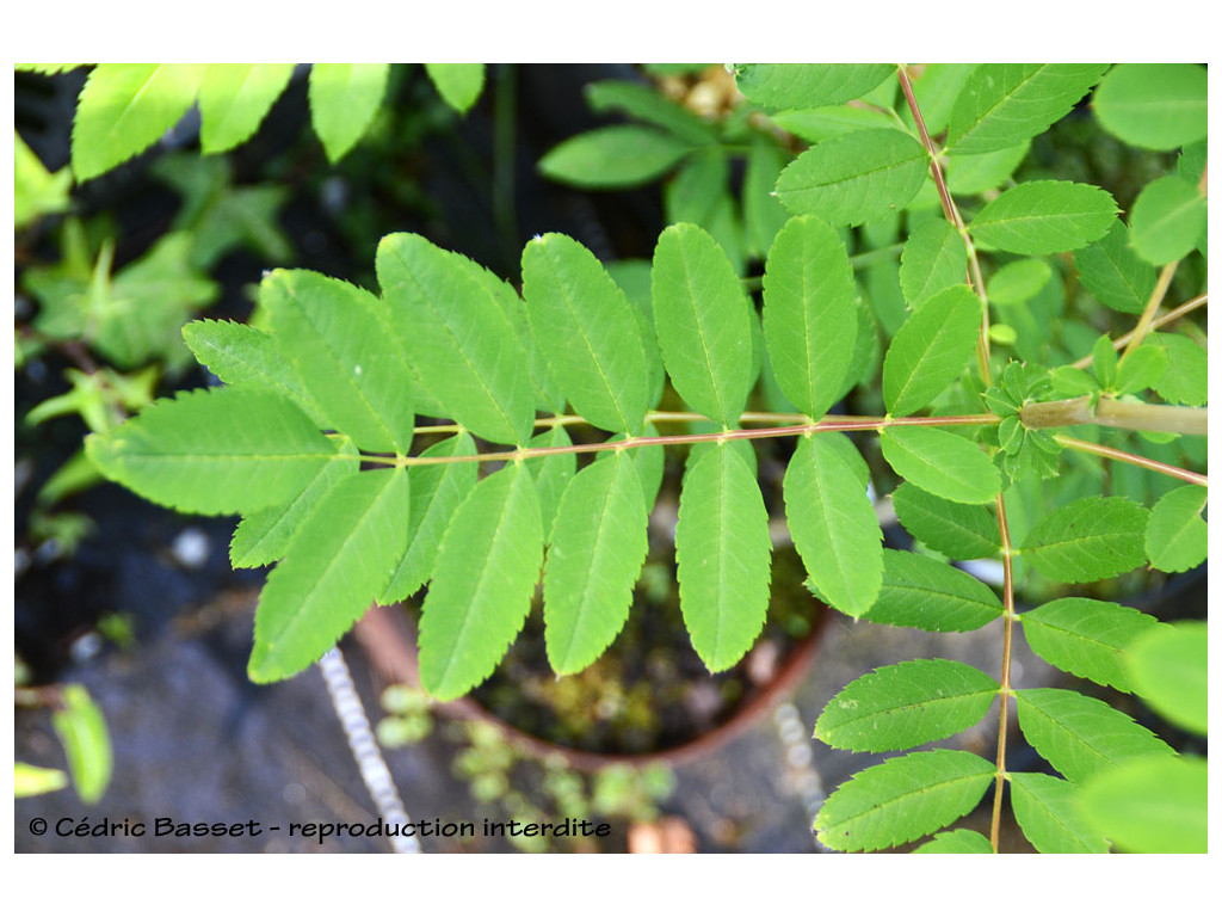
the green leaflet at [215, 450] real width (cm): 1.8
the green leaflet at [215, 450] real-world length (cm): 3.5
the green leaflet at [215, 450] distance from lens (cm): 15.6
